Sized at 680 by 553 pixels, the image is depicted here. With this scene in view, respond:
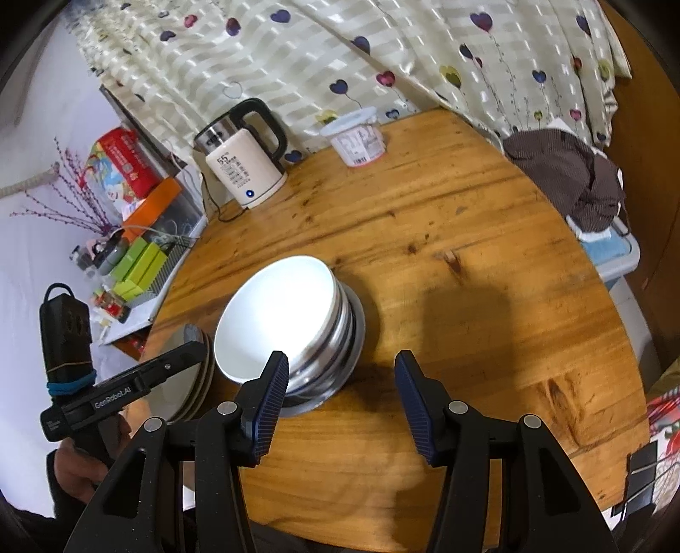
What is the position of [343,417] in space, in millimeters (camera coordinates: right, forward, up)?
(3, 191, -102)

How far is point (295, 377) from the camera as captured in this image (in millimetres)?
159

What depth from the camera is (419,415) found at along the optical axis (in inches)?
3.15

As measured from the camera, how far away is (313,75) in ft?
1.69

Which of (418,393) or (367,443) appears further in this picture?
(367,443)

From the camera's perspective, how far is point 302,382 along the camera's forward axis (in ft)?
0.52

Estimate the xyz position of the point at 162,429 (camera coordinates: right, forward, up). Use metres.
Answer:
(-0.056, 0.060, -0.045)

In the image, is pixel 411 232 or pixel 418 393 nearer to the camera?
pixel 418 393

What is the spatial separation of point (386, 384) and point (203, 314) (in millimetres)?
341

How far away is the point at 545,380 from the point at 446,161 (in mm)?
332

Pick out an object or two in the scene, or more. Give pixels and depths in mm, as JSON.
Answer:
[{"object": "shelf", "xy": [146, 311], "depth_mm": 610}]

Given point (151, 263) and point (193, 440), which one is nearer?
point (193, 440)

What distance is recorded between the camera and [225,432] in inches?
2.60

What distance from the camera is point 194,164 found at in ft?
2.04

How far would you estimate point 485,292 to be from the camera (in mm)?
194

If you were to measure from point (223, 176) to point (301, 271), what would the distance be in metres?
0.49

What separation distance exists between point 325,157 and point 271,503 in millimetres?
662

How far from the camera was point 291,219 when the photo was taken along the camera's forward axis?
44.6 cm
